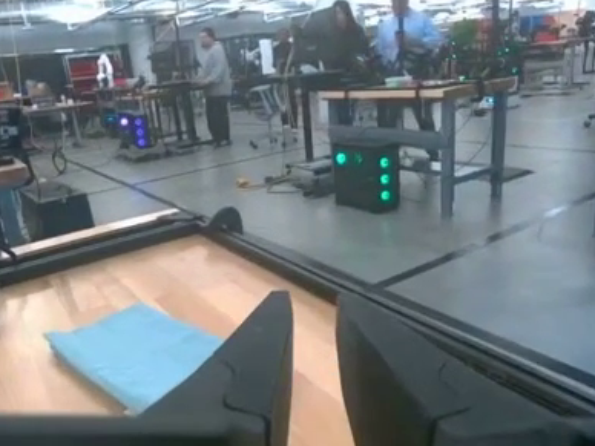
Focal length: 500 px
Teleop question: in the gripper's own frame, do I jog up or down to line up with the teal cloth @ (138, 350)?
Down
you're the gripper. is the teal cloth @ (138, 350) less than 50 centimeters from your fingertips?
Yes
